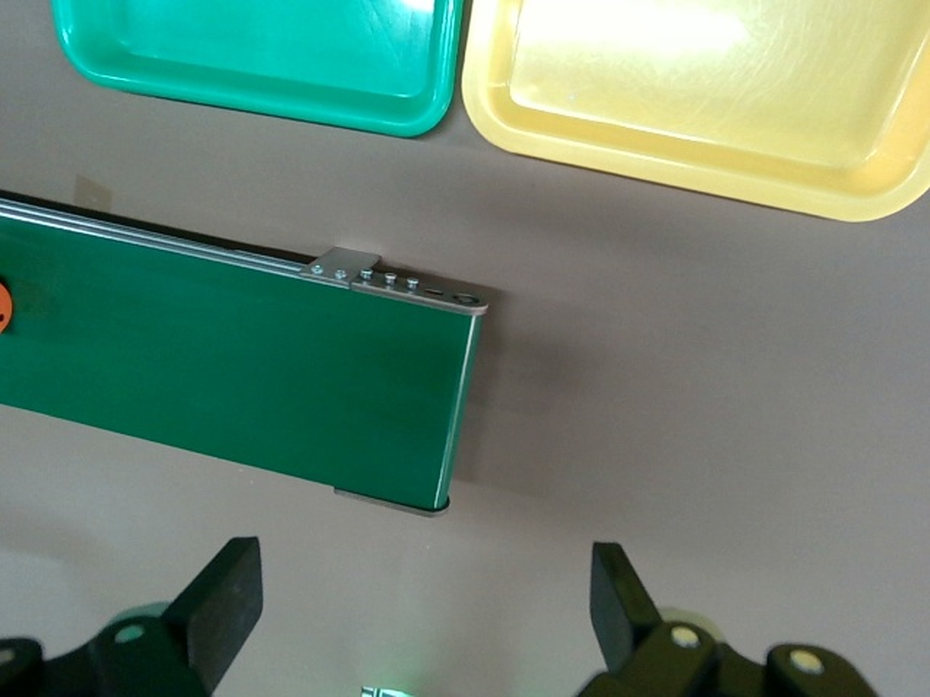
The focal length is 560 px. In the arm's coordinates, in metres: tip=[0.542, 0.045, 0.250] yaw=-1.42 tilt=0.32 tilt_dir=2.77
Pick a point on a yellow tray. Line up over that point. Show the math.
Yellow tray: at (789, 105)
Where the gripper would land: (507, 299)
Error right in the picture: about 0.161 m
Error up in the picture: about 0.124 m
Picture right, in the arm's axes = (cos(yaw), sin(yaw)) = (cos(-1.42), sin(-1.42)) = (0.150, -0.989)
Picture up, in the arm's axes = (-sin(yaw), cos(yaw)) = (0.989, 0.150)
Move = error right * picture right + error up * picture up = 0.161 * (0.150, -0.989) + 0.124 * (0.989, 0.150) = (0.147, -0.141) m
Target = tip + move = (0.542, 0.045) + (0.147, -0.141) = (0.689, -0.096) m
Distance to move = sqrt(0.147^2 + (-0.141)^2) = 0.204 m
Lined up before moving (within 0.02 m)? 0.204 >= 0.02, so no
